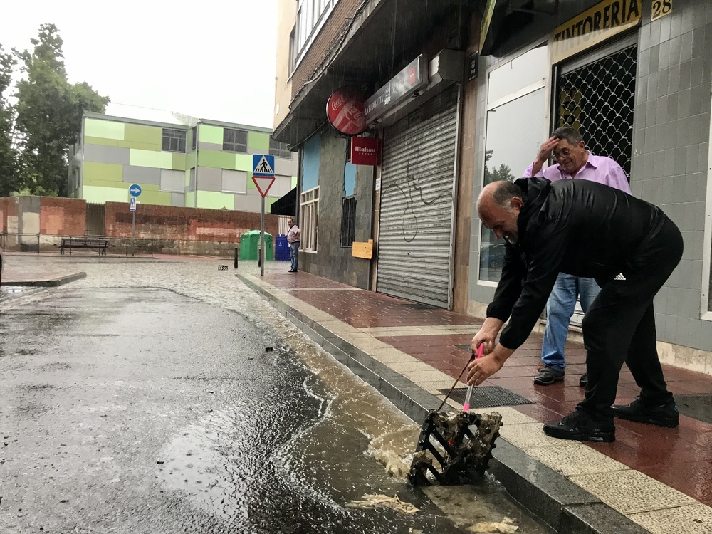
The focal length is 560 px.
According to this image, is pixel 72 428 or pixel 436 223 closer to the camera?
pixel 72 428

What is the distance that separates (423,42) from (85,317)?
292 inches

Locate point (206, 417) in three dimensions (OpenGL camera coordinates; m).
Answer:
(-0.99, -1.00, -3.74)

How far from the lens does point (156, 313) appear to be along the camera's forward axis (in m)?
8.53

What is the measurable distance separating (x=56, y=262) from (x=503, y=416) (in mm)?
20481

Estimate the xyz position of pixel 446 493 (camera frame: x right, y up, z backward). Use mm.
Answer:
(442, -1105, -2742)

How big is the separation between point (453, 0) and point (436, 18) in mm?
776

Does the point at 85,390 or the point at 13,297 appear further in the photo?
the point at 13,297

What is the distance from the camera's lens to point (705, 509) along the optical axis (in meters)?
2.31

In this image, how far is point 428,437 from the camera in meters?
2.77

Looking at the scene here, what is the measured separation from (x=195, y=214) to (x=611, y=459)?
30.3 metres

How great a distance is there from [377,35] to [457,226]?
4.07m

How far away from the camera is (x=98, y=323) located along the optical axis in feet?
24.5

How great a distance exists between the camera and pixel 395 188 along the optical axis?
11.6 metres

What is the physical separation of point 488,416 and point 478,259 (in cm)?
563

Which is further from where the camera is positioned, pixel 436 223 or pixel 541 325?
pixel 436 223

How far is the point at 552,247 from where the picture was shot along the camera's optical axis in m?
2.80

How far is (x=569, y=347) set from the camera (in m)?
6.12

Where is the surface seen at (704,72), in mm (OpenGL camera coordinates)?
(2992, 1672, -4832)

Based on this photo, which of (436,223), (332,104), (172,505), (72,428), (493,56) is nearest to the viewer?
(172,505)

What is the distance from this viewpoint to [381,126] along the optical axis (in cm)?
1245

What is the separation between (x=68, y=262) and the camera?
20.8 metres

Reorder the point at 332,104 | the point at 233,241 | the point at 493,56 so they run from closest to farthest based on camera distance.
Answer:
the point at 493,56 → the point at 332,104 → the point at 233,241
